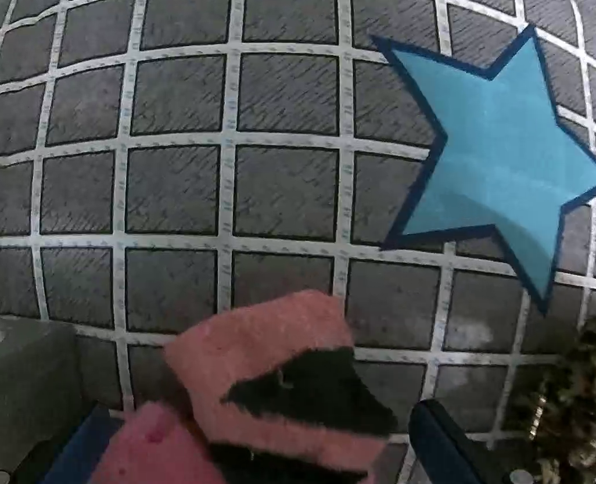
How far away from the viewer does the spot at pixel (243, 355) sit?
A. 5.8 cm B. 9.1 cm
B
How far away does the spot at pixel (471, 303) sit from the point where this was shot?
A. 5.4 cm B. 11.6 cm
B
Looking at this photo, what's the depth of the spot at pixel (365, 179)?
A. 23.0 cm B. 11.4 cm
B
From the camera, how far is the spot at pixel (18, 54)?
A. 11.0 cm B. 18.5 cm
A
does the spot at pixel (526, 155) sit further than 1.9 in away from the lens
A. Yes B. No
A
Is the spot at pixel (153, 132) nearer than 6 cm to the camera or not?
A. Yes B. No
B
